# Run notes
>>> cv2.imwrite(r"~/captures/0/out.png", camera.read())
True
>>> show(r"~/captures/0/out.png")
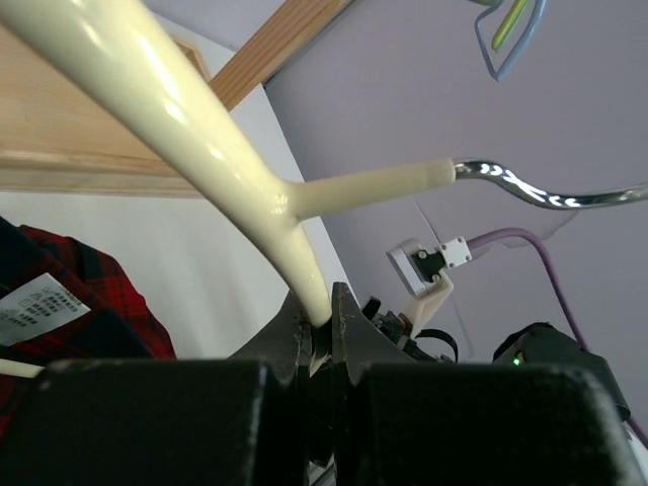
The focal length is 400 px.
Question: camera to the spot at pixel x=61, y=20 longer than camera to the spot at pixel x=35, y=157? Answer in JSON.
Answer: {"value": false}

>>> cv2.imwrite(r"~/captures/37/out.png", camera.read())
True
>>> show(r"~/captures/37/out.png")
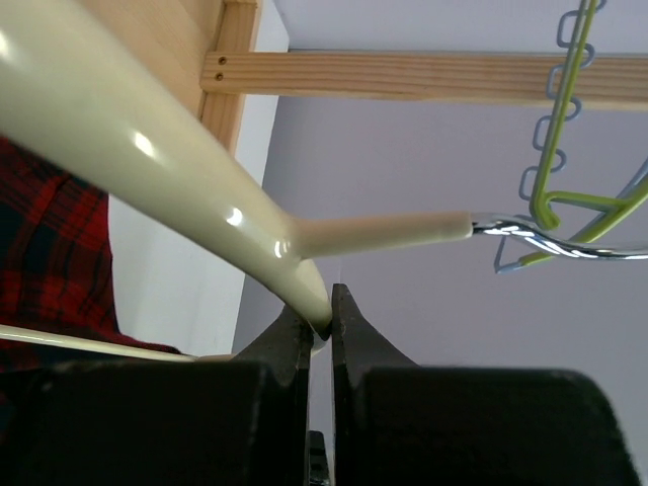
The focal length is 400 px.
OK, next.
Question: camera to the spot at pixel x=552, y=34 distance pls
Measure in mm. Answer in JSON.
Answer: {"value_mm": 653}

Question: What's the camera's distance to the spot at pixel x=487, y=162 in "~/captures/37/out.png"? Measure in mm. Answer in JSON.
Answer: {"value_mm": 702}

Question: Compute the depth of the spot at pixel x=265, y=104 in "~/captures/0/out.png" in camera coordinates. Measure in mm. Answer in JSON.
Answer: {"value_mm": 783}

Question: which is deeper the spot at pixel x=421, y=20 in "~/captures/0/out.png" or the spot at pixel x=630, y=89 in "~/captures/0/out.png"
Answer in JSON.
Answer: {"value": "spot at pixel x=421, y=20 in \"~/captures/0/out.png\""}

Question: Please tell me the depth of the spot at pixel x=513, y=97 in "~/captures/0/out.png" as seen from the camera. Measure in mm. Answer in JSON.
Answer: {"value_mm": 633}

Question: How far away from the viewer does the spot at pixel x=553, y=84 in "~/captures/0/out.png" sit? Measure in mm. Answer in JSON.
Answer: {"value_mm": 604}

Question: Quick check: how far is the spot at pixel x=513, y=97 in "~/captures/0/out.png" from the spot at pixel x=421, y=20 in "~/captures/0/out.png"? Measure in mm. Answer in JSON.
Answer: {"value_mm": 220}

